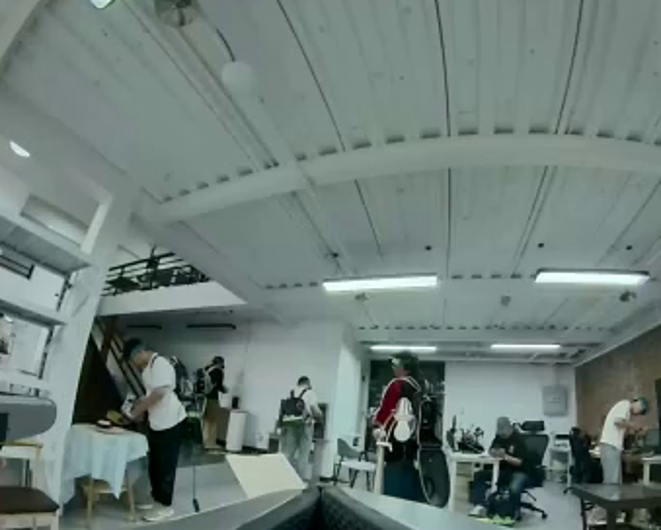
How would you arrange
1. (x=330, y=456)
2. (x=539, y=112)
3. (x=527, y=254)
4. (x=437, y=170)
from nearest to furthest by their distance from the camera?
(x=539, y=112), (x=437, y=170), (x=527, y=254), (x=330, y=456)

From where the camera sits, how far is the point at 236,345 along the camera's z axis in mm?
5582

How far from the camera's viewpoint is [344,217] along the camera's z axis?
2.894 metres

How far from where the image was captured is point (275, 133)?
2.141 m

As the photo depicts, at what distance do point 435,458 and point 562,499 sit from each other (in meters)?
3.455

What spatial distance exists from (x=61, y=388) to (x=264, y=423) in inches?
146.90

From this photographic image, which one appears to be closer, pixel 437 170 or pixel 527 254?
pixel 437 170

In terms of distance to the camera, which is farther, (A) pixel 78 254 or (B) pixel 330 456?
(B) pixel 330 456

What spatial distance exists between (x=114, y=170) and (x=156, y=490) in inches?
112.18

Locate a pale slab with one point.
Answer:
(256, 474)

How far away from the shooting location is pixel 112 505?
5.310 feet

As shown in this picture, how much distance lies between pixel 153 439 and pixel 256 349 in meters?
3.473

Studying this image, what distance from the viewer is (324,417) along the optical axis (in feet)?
14.430

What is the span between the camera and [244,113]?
201.1 cm

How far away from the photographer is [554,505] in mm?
2577

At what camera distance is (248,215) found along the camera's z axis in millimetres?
3016

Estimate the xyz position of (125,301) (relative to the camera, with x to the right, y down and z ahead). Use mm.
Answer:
(-4470, 574, 5723)

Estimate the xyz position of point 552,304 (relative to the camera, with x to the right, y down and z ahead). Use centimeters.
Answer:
(327.8, 41.6, 379.0)
